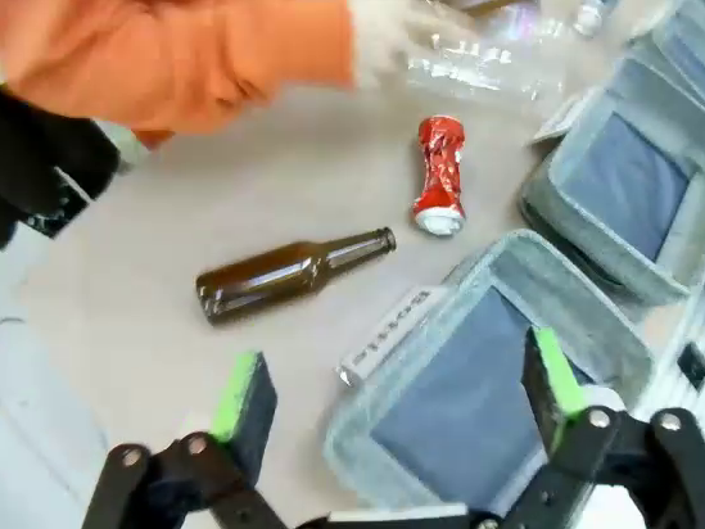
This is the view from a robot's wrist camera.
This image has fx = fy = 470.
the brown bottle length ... 19.4 centimetres
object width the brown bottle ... 4.7 centimetres
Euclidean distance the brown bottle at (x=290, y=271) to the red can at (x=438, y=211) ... 15.7 centimetres
